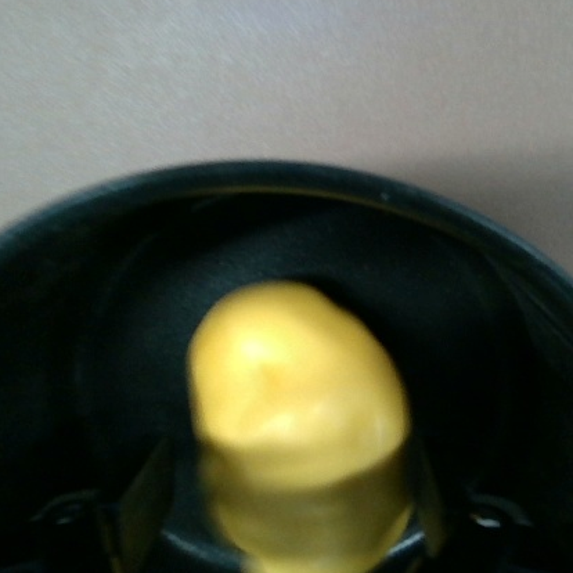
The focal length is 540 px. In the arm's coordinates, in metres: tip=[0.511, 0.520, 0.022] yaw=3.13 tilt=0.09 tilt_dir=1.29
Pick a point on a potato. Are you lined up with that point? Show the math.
Potato: at (299, 411)
Spot straight below the gripper: (297, 455)
Error right in the image ≈ 0.004 m
Error up in the image ≈ 0.027 m
Image right, in the arm's axes = (cos(yaw), sin(yaw)) = (cos(3.13), sin(3.13)) = (-1.000, 0.012)
Image up, in the arm's axes = (-sin(yaw), cos(yaw)) = (-0.012, -1.000)
Move = error right × image right + error up × image up = 0.004 × (-1.000, 0.012) + 0.027 × (-0.012, -1.000) = (-0.004, -0.027) m
Goal = tip + move = (0.511, 0.520) + (-0.004, -0.027) = (0.507, 0.493) m
Length of the move = √((-0.004)² + (-0.027)²) = 0.027 m
Lined up (within 0.02 m)? 0.027 ≥ 0.02, so no
